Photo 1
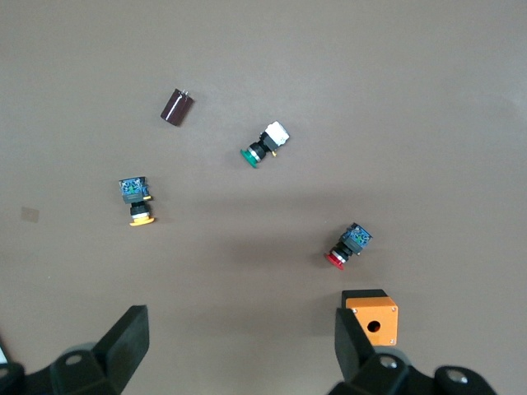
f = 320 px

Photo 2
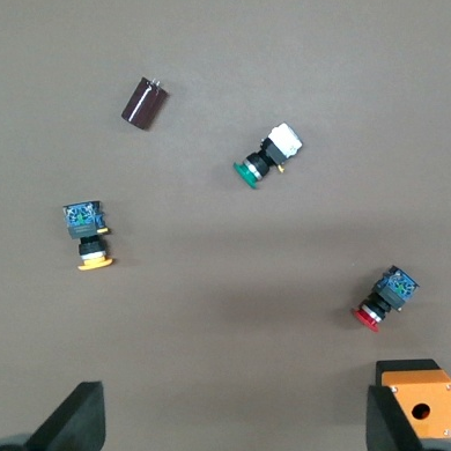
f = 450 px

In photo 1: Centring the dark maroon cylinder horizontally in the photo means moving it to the right.
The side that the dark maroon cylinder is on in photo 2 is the left.
